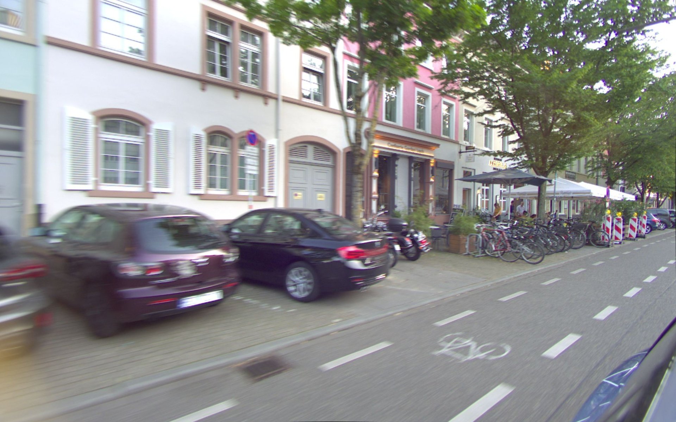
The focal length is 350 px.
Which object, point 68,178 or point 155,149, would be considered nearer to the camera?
point 68,178

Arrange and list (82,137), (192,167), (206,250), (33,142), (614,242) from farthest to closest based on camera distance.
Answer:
1. (614,242)
2. (192,167)
3. (82,137)
4. (33,142)
5. (206,250)

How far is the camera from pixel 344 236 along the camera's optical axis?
18.4 feet

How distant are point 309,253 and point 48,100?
280 inches

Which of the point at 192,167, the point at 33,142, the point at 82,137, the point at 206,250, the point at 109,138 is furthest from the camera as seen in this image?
the point at 192,167

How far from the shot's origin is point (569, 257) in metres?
10.8

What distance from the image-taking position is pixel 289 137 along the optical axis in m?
11.9

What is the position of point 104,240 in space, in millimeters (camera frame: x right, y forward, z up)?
(-2740, 4183, -381)

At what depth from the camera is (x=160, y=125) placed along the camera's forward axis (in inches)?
366

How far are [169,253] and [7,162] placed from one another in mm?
6415

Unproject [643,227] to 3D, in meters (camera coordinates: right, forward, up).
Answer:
(17.52, 19.76, -1.10)

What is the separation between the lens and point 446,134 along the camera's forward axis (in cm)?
1849

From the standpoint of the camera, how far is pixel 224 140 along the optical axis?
11.3 metres

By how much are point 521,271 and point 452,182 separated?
1085cm

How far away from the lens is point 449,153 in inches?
724

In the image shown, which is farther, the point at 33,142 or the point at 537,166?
the point at 537,166

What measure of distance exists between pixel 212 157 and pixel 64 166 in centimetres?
389

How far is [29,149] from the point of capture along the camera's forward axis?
759 cm

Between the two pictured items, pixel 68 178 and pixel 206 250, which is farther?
pixel 68 178

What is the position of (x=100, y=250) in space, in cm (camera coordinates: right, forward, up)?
(-269, 405, -49)

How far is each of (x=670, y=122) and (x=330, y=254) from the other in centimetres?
2763

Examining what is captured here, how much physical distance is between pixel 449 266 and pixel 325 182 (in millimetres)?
6023

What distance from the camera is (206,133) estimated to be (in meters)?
10.1
